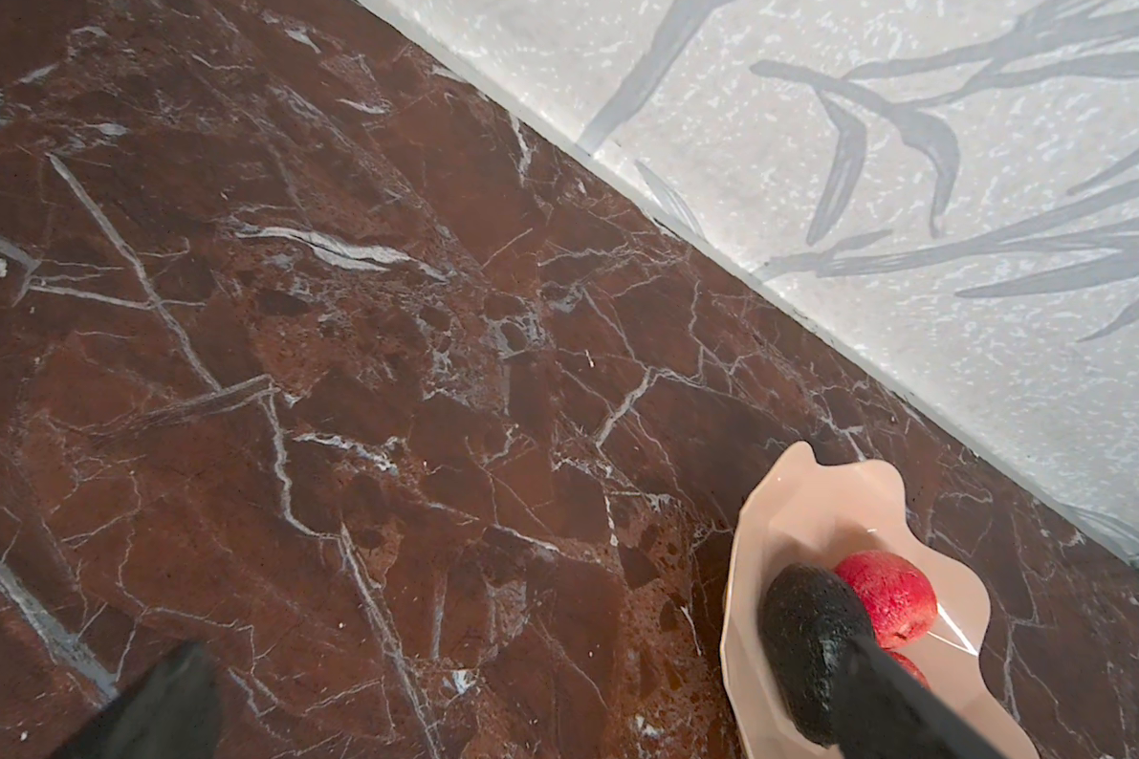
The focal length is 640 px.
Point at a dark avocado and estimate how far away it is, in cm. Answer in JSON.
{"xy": [810, 611], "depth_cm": 37.8}
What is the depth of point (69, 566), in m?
0.258
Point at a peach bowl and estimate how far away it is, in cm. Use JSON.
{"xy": [817, 515], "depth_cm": 44.4}
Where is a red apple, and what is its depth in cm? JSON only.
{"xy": [881, 574], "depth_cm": 40.5}
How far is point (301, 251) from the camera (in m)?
0.368
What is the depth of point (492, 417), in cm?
38.5
